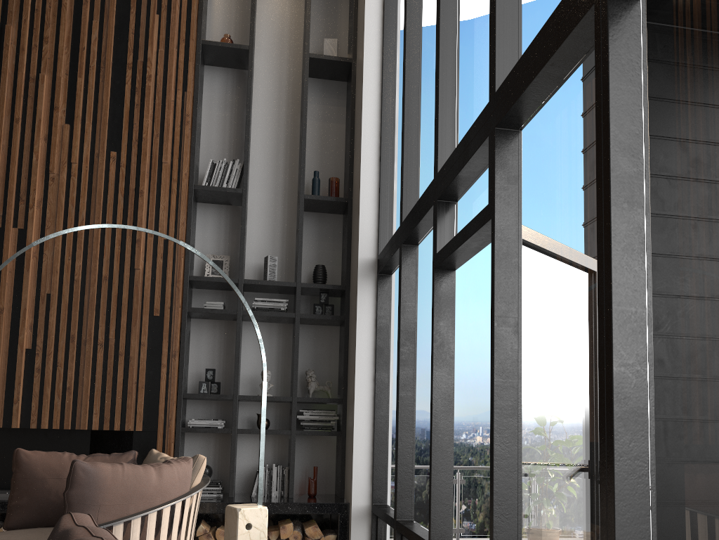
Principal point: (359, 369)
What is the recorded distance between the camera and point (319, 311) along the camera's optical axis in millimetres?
5603

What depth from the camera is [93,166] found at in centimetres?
514

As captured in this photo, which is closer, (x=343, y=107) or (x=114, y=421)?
(x=114, y=421)

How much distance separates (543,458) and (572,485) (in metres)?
0.23

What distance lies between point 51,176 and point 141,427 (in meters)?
2.21

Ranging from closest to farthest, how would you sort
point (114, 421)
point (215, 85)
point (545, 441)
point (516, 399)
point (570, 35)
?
1. point (570, 35)
2. point (545, 441)
3. point (516, 399)
4. point (114, 421)
5. point (215, 85)

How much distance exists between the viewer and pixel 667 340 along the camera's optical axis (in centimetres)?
162

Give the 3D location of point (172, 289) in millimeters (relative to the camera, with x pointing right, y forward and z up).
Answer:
(-1572, 5162, 678)

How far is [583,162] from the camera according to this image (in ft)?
6.83

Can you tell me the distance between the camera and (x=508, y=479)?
2493mm

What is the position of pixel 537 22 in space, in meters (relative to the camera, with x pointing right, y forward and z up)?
(0.72, 2.49, 1.41)

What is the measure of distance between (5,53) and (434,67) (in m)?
3.62

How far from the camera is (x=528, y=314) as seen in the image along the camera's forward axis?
8.09ft

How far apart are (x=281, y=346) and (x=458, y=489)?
213cm

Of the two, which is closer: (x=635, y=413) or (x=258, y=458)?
(x=635, y=413)

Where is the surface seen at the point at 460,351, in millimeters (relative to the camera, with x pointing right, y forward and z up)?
(4180, 25317, 781)

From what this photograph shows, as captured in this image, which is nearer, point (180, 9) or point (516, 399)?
point (516, 399)

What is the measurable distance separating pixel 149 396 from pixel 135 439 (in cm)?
36

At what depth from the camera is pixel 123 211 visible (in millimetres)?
5148

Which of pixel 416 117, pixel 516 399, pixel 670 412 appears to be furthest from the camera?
pixel 416 117

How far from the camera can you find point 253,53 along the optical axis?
5611 millimetres

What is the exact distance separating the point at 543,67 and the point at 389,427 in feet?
10.5

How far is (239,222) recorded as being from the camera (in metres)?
5.79
